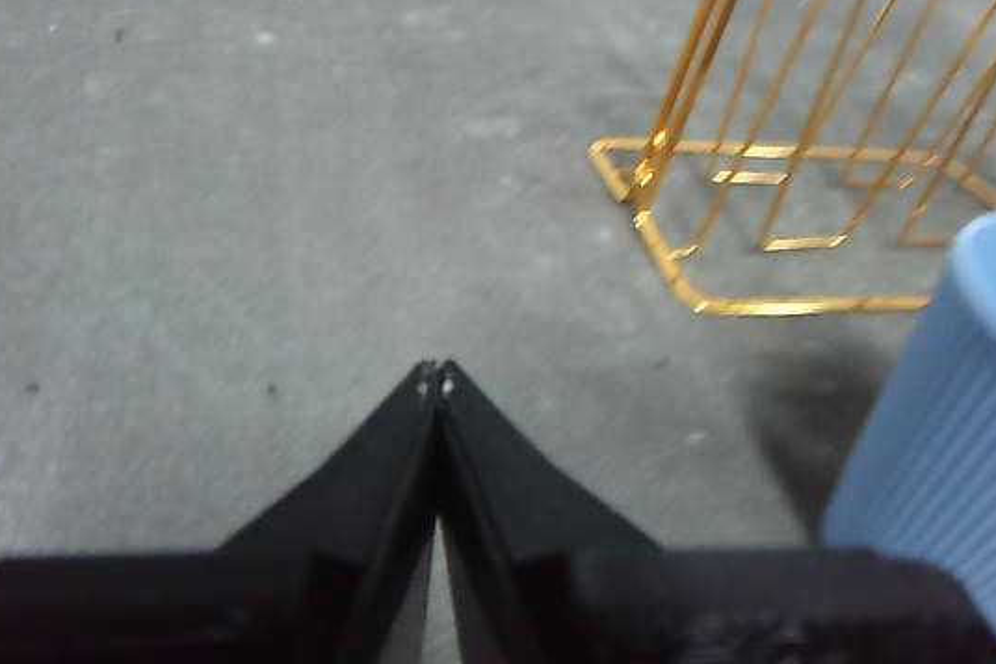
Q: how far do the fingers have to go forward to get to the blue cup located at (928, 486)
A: 6 centimeters.
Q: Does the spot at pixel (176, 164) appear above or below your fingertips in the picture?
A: Above.
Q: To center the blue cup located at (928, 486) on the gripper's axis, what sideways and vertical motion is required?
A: 13 centimeters right / 7 centimeters down.
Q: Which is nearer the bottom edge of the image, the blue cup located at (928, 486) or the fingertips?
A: The blue cup located at (928, 486).
